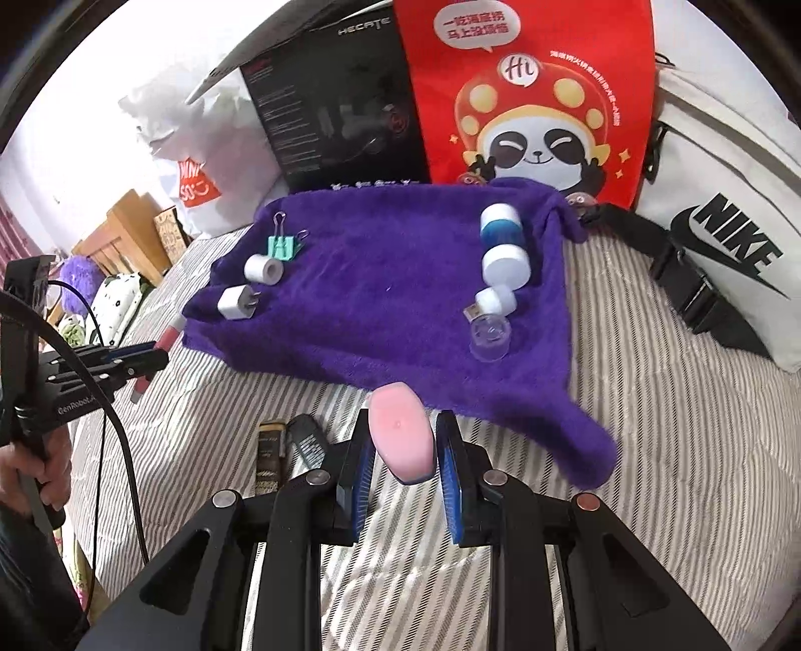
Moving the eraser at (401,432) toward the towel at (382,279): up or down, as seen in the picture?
up

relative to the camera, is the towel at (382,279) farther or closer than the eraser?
farther

